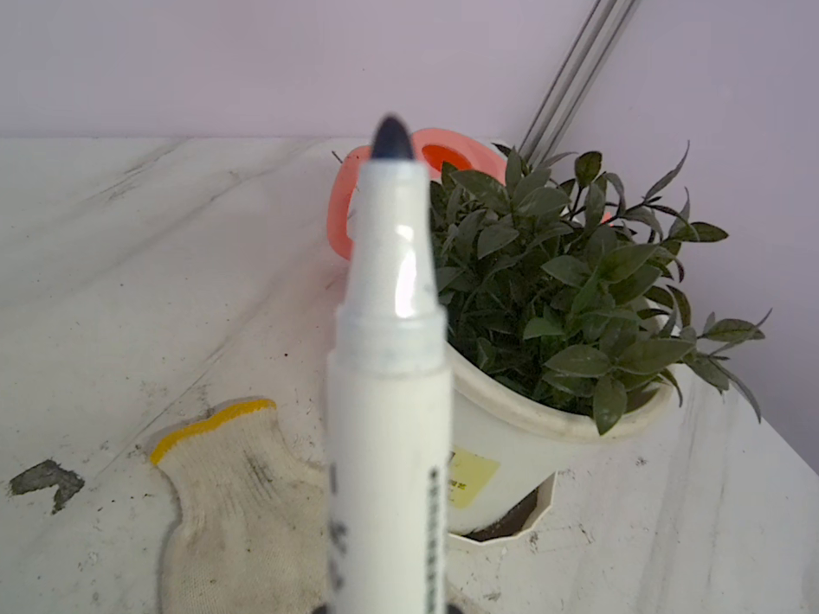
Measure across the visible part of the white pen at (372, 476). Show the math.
Physical span ~ 1.2 cm
Edge pixels: (332, 476), (445, 476)
Span in the image = 445 - 332 = 113 px
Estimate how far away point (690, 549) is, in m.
0.419
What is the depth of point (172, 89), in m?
0.481
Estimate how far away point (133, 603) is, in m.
0.273
